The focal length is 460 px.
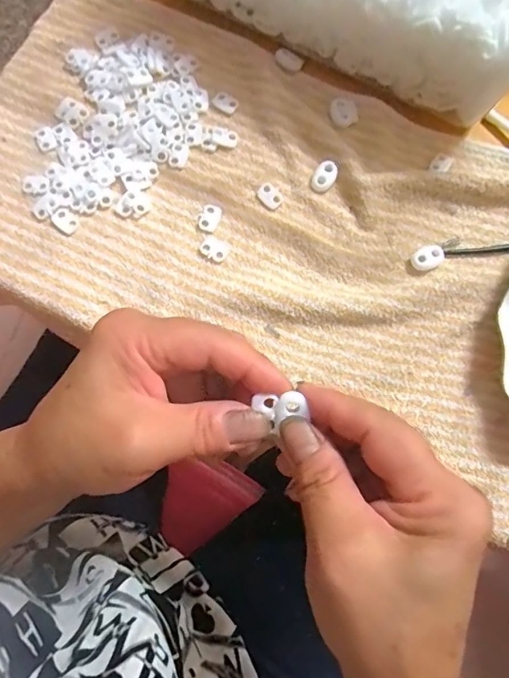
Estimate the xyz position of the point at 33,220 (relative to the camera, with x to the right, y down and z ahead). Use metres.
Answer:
(-0.155, -0.083, 0.319)

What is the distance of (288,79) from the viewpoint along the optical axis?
13.44 inches

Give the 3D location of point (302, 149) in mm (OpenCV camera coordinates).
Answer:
(35, -137, 328)

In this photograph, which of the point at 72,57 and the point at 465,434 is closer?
the point at 465,434

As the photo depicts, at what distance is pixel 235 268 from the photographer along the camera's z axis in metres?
0.311

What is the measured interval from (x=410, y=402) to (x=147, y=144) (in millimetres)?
256

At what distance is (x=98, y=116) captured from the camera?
0.331 m

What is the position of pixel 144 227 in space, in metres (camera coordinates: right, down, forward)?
(-0.077, -0.079, 0.320)

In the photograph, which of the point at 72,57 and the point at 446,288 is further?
the point at 72,57

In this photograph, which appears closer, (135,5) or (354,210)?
(354,210)

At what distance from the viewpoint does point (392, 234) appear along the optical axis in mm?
315

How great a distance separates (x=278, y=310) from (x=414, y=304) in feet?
0.296

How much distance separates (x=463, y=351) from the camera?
30.2 centimetres

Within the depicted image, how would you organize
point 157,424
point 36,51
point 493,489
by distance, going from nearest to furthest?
point 157,424 < point 493,489 < point 36,51

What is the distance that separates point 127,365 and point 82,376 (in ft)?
0.058

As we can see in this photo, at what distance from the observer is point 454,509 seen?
154 mm

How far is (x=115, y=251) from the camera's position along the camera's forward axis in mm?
315

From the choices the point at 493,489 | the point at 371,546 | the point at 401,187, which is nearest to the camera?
the point at 371,546

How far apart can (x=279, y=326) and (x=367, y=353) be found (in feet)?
0.198

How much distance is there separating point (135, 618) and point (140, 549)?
97 mm

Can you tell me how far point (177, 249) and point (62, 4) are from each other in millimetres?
230

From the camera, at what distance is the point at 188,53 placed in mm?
345

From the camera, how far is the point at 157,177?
326mm
